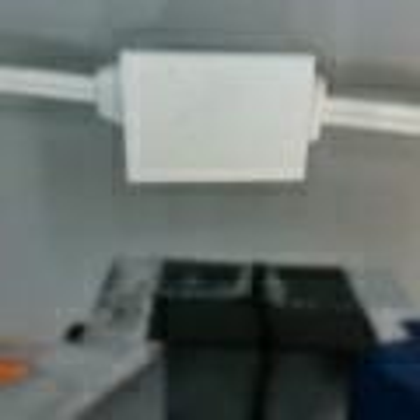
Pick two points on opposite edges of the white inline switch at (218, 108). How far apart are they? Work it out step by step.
Actual span ~ 2.9 cm
Edges: (218, 54), (218, 180)
Apparent span = 180 - 54 = 126 px
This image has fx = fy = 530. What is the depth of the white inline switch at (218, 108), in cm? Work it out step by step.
Distance from the camera = focal length * actual span / apparent span = 530 * 2.9 / 126 = 12.2 cm
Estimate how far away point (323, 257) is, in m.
0.169
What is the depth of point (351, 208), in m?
0.160
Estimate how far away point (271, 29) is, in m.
0.137
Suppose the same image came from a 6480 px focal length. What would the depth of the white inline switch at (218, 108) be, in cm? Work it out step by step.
Distance from the camera = focal length * actual span / apparent span = 6480 * 2.9 / 126 = 149.1 cm
